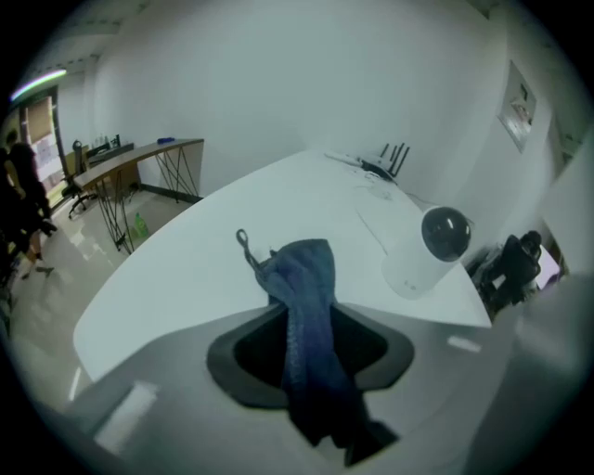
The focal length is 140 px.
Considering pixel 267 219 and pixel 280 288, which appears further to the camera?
pixel 267 219

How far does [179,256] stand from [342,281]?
0.183 meters

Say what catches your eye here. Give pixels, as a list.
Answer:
- dark cloth (307, 277)

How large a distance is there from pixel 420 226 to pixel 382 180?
2.187 ft

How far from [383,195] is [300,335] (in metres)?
0.498

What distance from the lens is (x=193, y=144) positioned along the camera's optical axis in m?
0.861

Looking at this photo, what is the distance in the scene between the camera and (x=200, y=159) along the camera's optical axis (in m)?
0.969

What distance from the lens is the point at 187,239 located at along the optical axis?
0.142 m

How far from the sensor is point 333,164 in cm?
62.4

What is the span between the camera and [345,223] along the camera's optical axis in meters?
0.246

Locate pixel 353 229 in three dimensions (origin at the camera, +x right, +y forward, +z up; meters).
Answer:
(0.090, 0.236, 0.011)

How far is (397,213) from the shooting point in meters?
0.349

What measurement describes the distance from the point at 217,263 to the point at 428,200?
137.3 centimetres

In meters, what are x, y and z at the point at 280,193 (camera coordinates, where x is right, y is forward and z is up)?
(-0.044, 0.281, 0.088)

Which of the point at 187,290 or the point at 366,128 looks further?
the point at 366,128

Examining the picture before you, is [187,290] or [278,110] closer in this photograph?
[187,290]

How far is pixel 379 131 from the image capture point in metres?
0.701

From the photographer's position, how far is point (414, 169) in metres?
0.780
